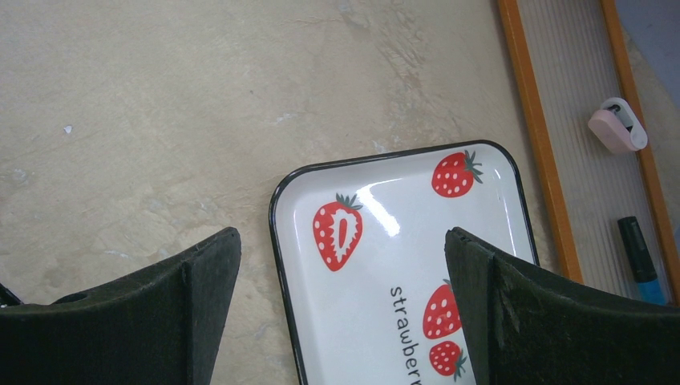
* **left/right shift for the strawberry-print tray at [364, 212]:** 2 cm to the right
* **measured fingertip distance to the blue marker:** 42 cm
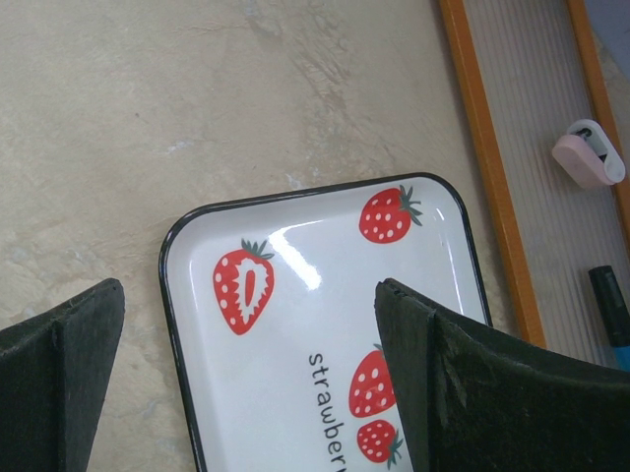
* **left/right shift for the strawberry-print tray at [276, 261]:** 2 cm to the right
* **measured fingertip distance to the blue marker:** 42 cm
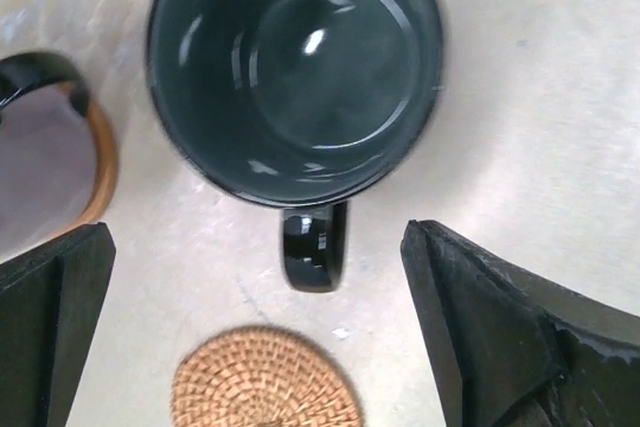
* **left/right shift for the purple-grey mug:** 10 cm to the left
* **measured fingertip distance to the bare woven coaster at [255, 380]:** 14 cm
